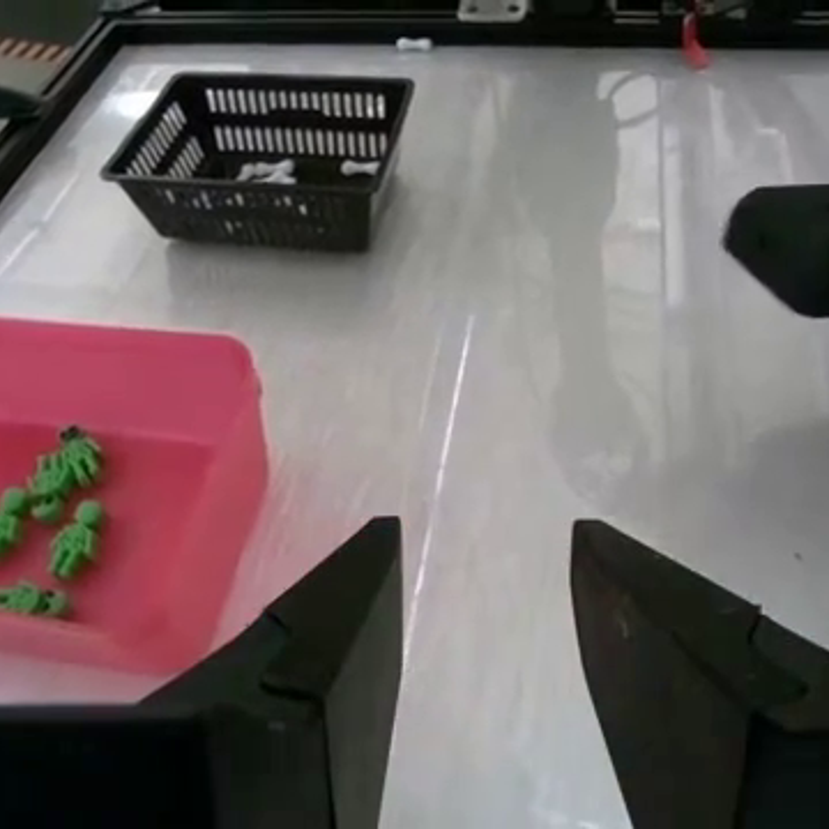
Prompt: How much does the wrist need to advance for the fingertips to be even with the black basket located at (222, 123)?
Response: It's 41.8 centimetres.

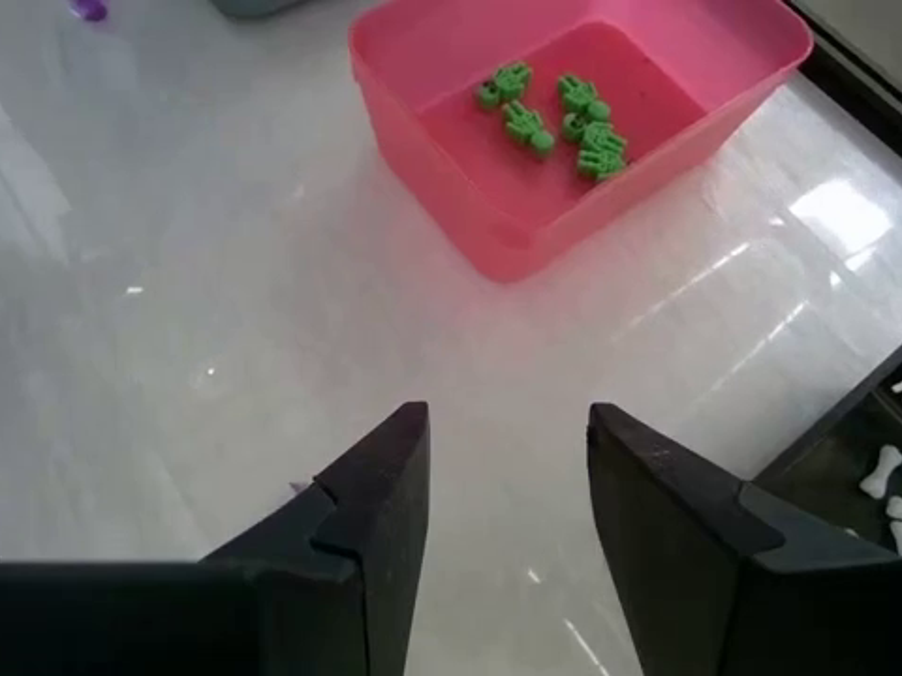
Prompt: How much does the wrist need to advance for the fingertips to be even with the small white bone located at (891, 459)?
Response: It's 13.5 centimetres.

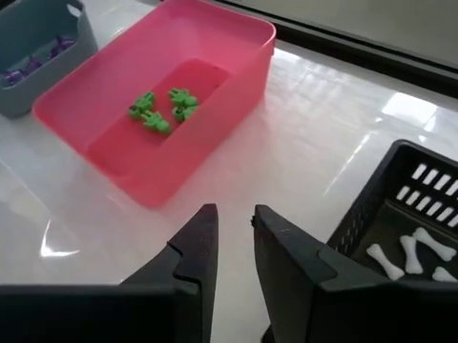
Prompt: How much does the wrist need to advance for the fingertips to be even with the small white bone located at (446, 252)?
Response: It's 7.3 centimetres.

